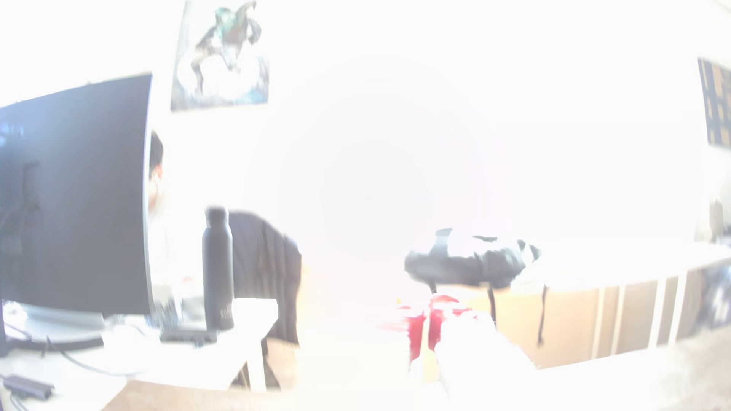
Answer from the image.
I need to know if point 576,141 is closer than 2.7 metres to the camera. yes
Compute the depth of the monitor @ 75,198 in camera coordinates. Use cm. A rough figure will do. 62 centimetres
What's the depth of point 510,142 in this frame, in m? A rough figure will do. 1.91 metres
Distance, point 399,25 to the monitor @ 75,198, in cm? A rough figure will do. 157 centimetres
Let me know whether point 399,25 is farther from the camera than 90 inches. no
